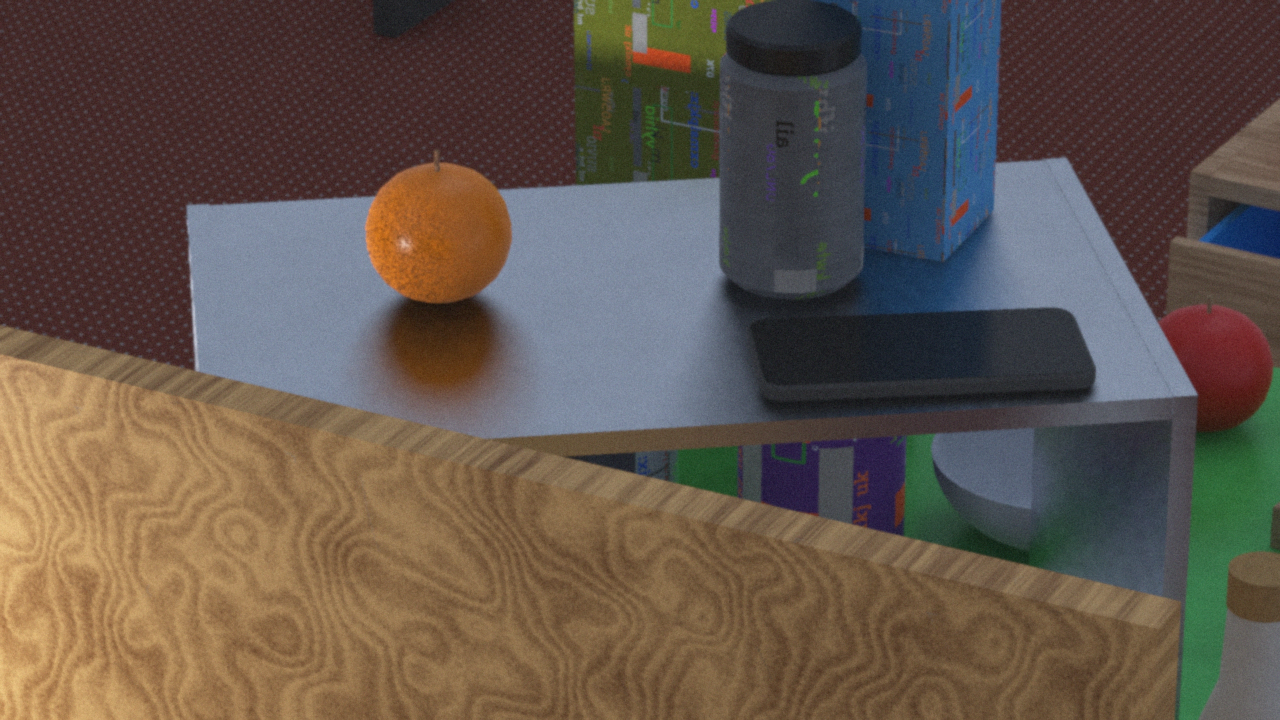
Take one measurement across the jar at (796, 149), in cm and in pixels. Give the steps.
Actual span ≈ 6.5 cm
Edge pixels: (720, 148), (864, 150)
Span in the image = √((864 − 720)² + (150 − 148)²) = 144 px
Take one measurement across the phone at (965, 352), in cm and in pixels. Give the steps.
Actual span ≈ 14.9 cm
Edge pixels: (752, 361), (1087, 347)
Span in the image = √((1087 − 752)² + (361 − 347)²) = 335 px
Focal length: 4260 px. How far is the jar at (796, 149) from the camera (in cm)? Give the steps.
Distance = focal length × actual span ÷ span in the image = 4260 × 6.5 ÷ 144 = 192.3 cm
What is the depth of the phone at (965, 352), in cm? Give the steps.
Distance = focal length × actual span ÷ span in the image = 4260 × 14.9 ÷ 335 = 189.5 cm
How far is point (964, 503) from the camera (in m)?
2.223
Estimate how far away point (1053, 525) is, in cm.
213.5
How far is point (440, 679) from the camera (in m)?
1.482
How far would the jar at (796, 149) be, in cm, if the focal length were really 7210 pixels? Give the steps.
Distance = focal length × actual span ÷ span in the image = 7210 × 6.5 ÷ 144 = 325.5 cm
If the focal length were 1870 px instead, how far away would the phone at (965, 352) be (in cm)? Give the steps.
Distance = focal length × actual span ÷ span in the image = 1870 × 14.9 ÷ 335 = 83.2 cm
